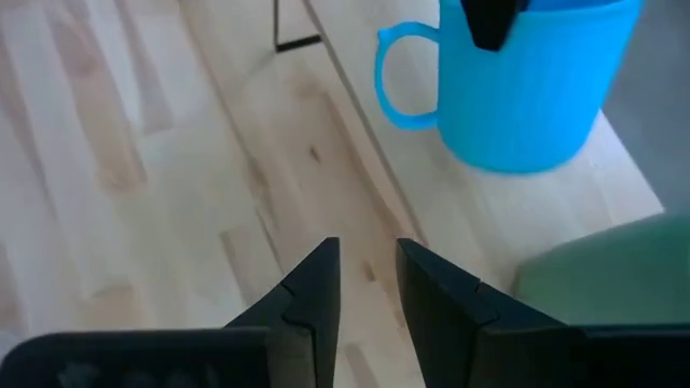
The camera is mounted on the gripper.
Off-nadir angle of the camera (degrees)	19°
